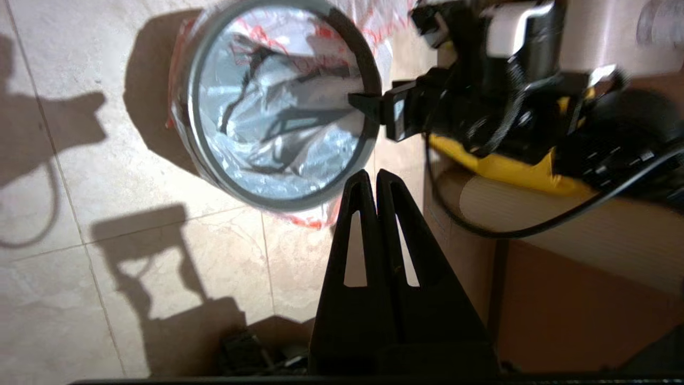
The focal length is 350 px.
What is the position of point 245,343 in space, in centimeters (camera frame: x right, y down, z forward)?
(-19.1, 29.8, 69.8)

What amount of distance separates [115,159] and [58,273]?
210mm

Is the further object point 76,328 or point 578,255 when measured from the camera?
point 578,255

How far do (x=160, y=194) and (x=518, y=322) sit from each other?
47.35 inches

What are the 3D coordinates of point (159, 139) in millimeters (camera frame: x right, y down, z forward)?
(-317, -99, 611)

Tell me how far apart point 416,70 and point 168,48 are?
56.0cm

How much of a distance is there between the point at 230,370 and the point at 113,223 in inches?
13.48

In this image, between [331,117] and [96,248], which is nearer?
[331,117]

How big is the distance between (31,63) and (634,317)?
4.576ft

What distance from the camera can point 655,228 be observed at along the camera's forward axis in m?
0.62

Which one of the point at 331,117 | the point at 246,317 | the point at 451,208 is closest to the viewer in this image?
the point at 331,117

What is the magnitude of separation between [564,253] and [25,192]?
39.40 inches

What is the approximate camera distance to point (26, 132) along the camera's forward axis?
0.52m

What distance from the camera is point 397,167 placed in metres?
0.92

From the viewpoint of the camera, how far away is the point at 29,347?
575mm

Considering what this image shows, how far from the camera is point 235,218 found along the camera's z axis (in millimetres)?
713

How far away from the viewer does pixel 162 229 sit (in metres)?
0.64

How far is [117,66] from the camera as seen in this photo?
21.99 inches

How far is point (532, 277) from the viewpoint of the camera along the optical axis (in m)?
1.14

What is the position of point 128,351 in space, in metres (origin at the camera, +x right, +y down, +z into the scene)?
(-0.402, 0.297, 0.658)

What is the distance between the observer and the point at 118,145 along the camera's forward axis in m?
0.58

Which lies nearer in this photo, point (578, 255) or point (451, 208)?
point (578, 255)

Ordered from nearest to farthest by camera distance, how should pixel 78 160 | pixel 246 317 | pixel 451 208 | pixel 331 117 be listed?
pixel 331 117, pixel 78 160, pixel 246 317, pixel 451 208
